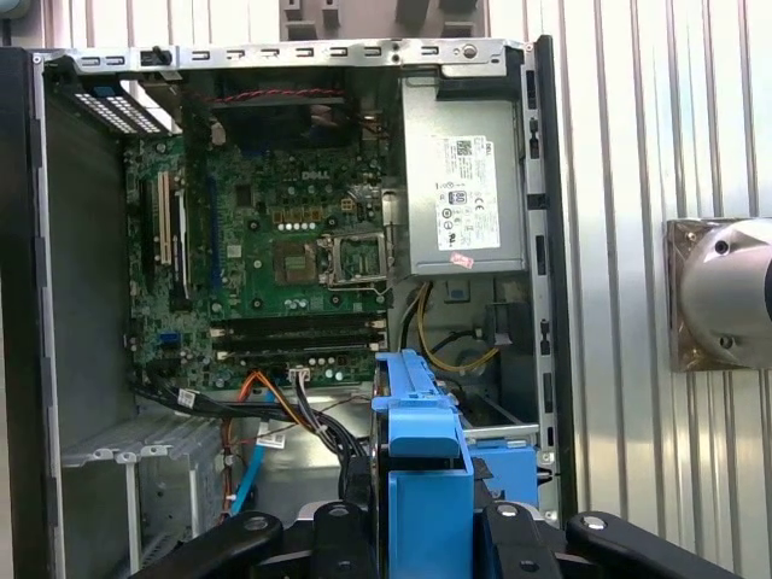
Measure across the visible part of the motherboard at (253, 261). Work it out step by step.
Real span ≈ 24.6 cm
Endpoints: (129, 263), (389, 259)
Apparent span = √((389 − 129)² + (263 − 259)²) = 260 px
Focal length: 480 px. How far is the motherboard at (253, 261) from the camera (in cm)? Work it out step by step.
Depth = focal length × real span ÷ apparent span = 480 × 24.6 ÷ 260 = 45.4 cm
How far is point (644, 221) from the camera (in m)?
0.498
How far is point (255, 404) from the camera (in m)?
0.407
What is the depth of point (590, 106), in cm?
49.6
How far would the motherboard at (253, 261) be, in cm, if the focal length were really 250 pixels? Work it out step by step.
Depth = focal length × real span ÷ apparent span = 250 × 24.6 ÷ 260 = 23.7 cm
